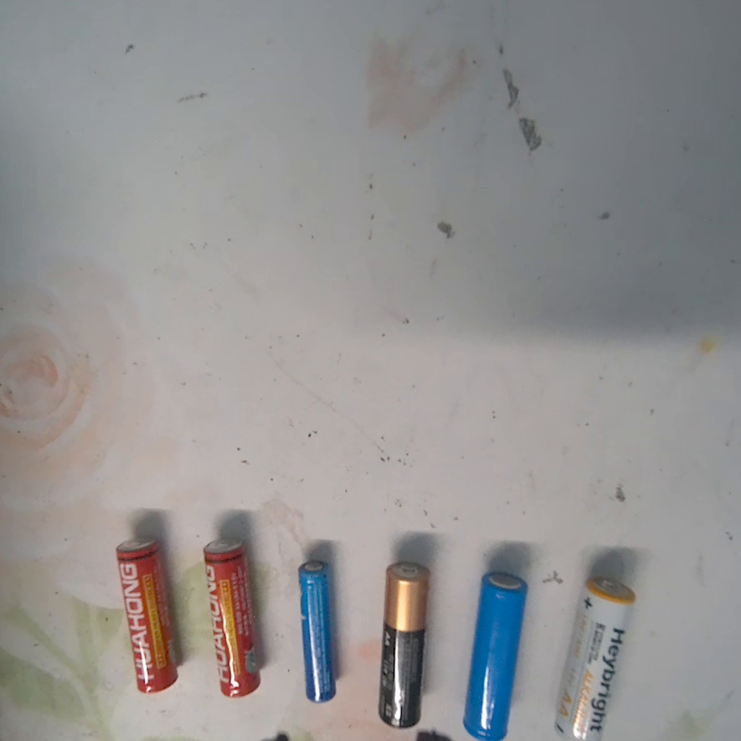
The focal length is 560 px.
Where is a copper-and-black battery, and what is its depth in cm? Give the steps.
Position in the image: (407, 576)
Edge pixels: (398, 727), (408, 561)
Size in the image = √((408 − 398)² + (727 − 561)²) = 166 px
Physical size ≈ 5.1 cm
Depth = focal length × physical size / size in the image = 560 × 5.1 / 166 = 17.2 cm
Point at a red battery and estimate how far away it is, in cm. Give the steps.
Position in the image: (223, 555)
Edge pixels: (223, 539), (240, 695)
Size in the image = √((240 − 223)² + (695 − 539)²) = 157 px
Physical size ≈ 5.0 cm
Depth = focal length × physical size / size in the image = 560 × 5.0 / 157 = 17.8 cm
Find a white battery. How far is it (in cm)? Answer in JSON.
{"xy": [608, 600], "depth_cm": 16.6}
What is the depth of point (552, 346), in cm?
16.8
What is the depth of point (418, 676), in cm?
18.0
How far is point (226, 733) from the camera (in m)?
0.204
